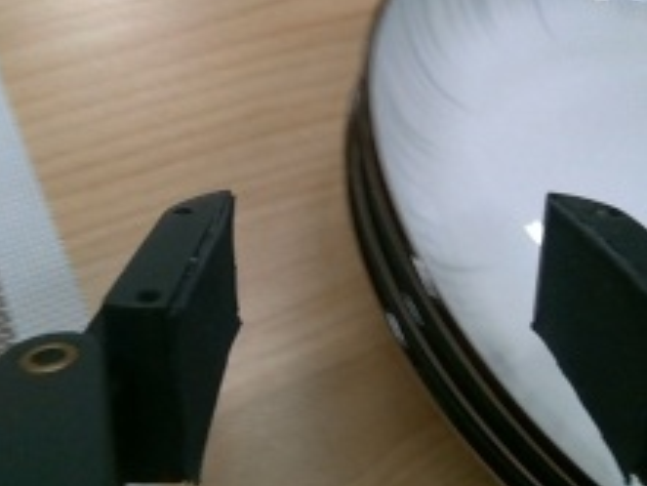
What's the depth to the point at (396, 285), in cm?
11.3 centimetres.

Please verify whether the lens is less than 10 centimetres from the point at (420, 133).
No.

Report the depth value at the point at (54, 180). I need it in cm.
15.4 centimetres.

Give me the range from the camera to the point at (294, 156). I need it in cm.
17.0 centimetres.

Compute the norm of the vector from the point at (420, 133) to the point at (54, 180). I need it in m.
0.092 metres.

